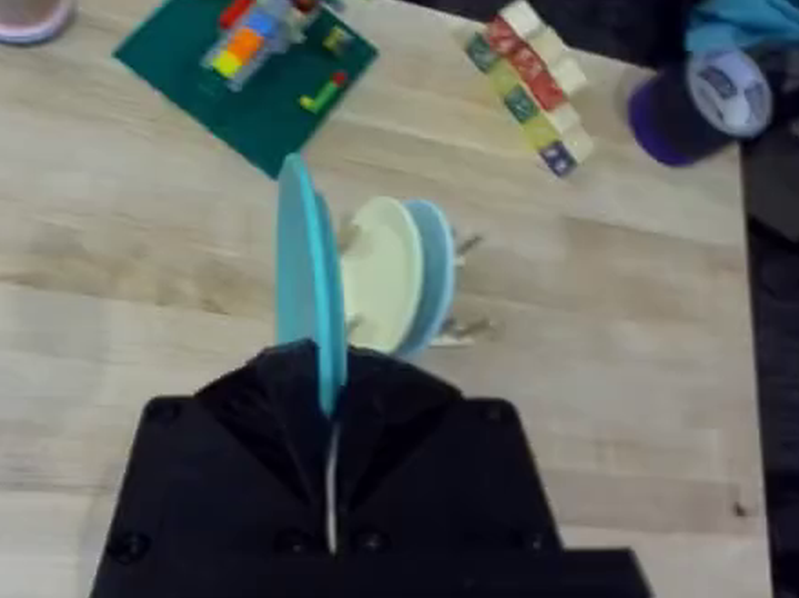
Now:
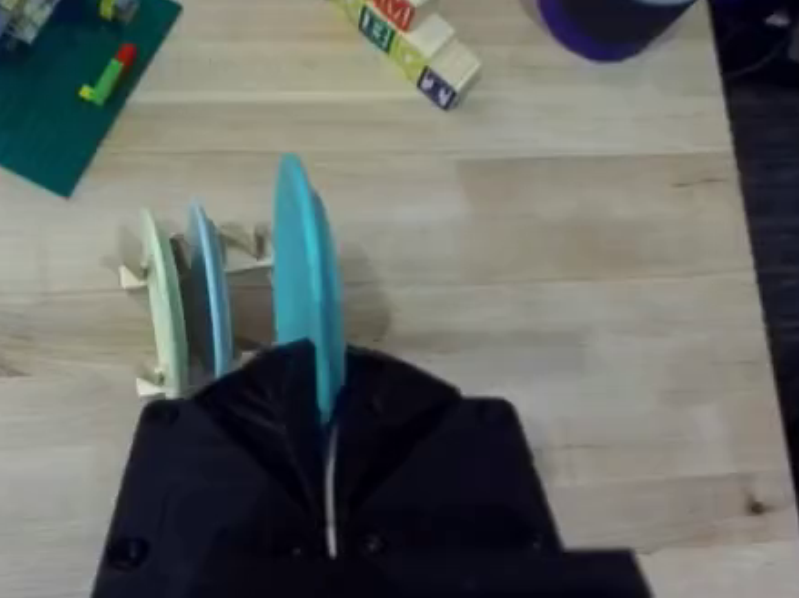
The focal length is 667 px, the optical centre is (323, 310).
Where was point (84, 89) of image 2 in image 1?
[303, 99]
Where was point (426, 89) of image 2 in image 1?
[548, 157]
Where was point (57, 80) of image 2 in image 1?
[281, 87]
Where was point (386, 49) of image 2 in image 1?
[522, 121]
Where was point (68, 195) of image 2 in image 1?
[274, 177]
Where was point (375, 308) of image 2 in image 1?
[492, 313]
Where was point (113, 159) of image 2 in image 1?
[312, 157]
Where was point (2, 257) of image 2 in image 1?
[218, 215]
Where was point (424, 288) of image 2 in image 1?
[529, 305]
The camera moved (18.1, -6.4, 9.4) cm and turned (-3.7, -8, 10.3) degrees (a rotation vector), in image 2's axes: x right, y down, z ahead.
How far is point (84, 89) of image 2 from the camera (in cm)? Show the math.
In image 1: (303, 99)
Lens distortion: small
Corrected for the turn = (303, 99) rotated by (3.7, 8, -10.3) degrees = (354, 49)
Shift in x = 354 - 84 = 270 px
Pixels from centre = 354 - 323 = 31 px
Depth = (focal length * move right - pixels from centre * move ahead) / shift = (667 * 18.1 - 31 * 9.4) / 270 = (12072.7 - 291.4) / 270 = 11781.3 / 270 = 43.6 cm
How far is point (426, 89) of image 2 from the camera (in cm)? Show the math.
In image 1: (548, 157)
Lens distortion: small
Corrected for the turn = (548, 157) rotated by (3.7, 8, -10.3) degrees = (624, 51)
Shift in x = 624 - 426 = 198 px
Pixels from centre = 624 - 323 = 301 px
Depth = (focal length * move right - pixels from centre * move ahead) / shift = (667 * 18.1 - 301 * 9.4) / 198 = (12072.7 - 2829.4) / 198 = 9243.3 / 198 = 46.7 cm
